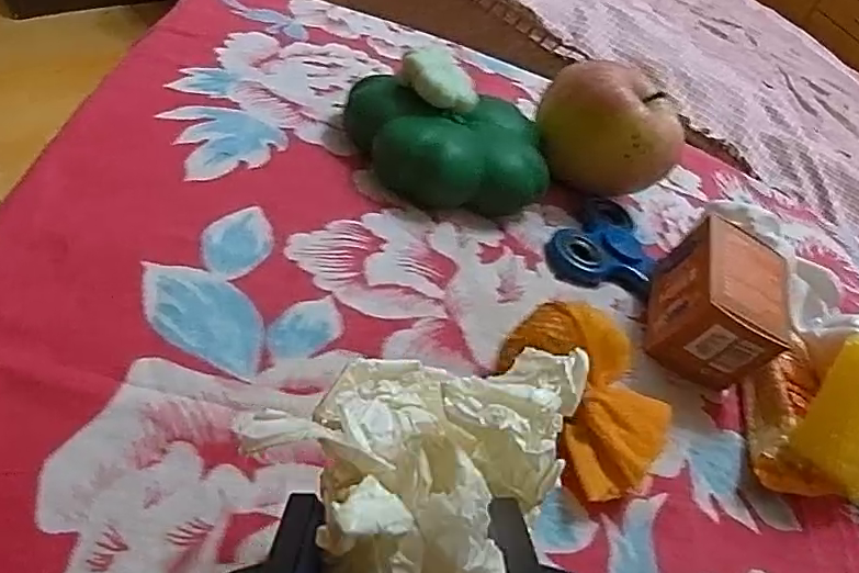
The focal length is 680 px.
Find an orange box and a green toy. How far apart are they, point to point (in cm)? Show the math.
Orange box: at (715, 312), depth: about 22.8 cm
Green toy: at (448, 148), depth: about 26.3 cm
Gap across the image: about 11.7 cm
Depth gap = 26.3 - 22.8 = 3.5 cm
Straight-line distance = sqrt(gap across the image^2 + depth gap^2) = sqrt(11.7^2 + 3.5^2) = 12.2 cm
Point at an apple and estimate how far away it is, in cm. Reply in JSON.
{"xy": [606, 123], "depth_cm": 28.8}
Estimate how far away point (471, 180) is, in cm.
26.6
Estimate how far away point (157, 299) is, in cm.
19.7
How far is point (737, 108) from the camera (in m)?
0.792
